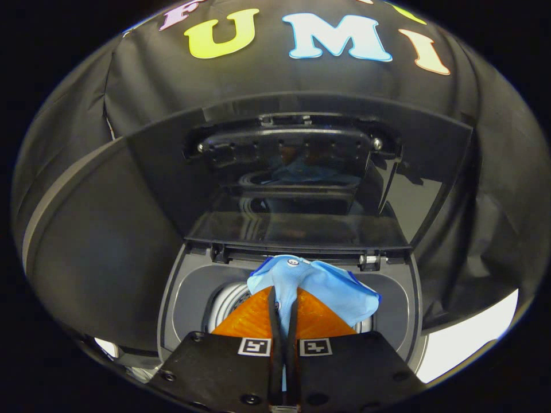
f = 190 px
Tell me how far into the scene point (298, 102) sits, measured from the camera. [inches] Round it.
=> 5 inches
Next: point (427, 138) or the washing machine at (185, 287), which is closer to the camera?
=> point (427, 138)
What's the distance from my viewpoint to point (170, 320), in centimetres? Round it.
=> 20 centimetres
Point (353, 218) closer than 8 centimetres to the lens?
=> no
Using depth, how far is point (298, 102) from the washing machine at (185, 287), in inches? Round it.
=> 12 inches
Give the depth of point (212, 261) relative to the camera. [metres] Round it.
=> 0.27 metres
